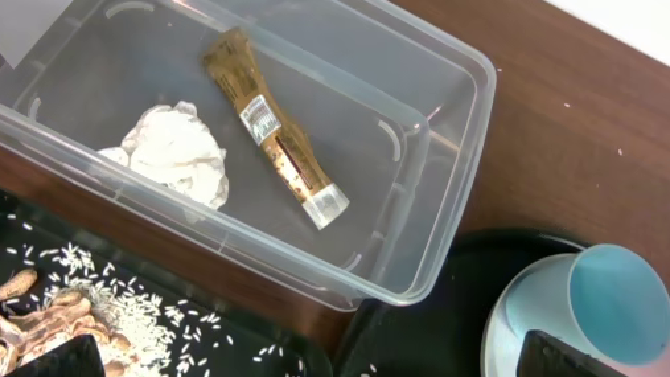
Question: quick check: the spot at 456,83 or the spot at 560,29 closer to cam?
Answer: the spot at 456,83

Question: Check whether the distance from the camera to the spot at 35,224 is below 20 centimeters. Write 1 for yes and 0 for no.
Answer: 0

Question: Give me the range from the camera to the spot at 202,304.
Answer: 29.8 centimeters

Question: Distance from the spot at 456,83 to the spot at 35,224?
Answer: 31.8 centimeters

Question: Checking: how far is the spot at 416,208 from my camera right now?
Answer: 32.3 centimeters

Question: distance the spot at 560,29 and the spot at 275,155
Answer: 37.2 centimeters

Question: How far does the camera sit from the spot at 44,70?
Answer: 32.2 centimeters

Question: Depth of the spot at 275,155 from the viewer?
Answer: 32.1 centimeters

